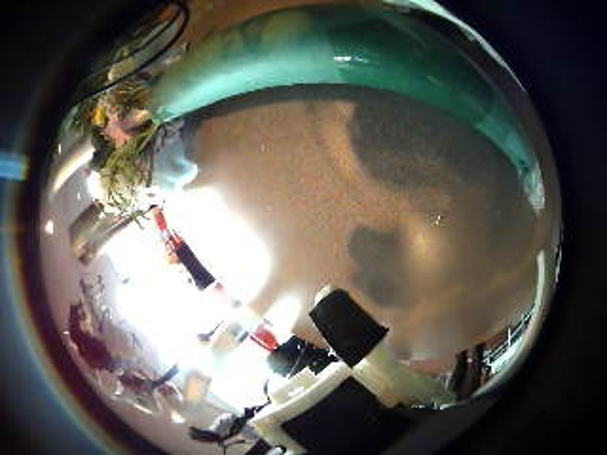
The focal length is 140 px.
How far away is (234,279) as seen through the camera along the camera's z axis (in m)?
0.264

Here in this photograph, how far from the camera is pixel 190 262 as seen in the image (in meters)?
0.875

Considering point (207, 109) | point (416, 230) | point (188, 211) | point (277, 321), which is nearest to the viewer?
point (416, 230)

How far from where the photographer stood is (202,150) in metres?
0.122

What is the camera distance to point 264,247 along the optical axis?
14.3cm

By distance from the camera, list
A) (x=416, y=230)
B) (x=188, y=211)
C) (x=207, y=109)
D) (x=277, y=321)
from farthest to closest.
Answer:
(x=277, y=321) → (x=188, y=211) → (x=207, y=109) → (x=416, y=230)

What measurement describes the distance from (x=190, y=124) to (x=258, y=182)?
4.79 inches

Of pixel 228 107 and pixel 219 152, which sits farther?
pixel 219 152

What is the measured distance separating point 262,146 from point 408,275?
0.131 metres

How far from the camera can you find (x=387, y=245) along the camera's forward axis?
77 millimetres

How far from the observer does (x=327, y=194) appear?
0.269 feet

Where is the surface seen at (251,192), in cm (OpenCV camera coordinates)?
(-3.9, -2.6, 11.4)

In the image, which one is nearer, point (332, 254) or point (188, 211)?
point (332, 254)

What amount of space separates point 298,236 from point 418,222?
8.1 centimetres

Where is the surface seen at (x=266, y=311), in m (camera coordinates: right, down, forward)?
(-0.068, 0.188, 0.270)

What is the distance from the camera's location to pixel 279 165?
0.088 m

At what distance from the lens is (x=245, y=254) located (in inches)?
6.93

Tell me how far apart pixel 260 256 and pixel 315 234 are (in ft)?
0.278

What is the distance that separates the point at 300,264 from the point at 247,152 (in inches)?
4.06

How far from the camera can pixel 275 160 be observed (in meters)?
0.087

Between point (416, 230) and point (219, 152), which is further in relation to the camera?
point (219, 152)

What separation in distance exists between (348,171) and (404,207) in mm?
35

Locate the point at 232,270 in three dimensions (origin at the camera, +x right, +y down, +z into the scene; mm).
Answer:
(-120, 85, 238)
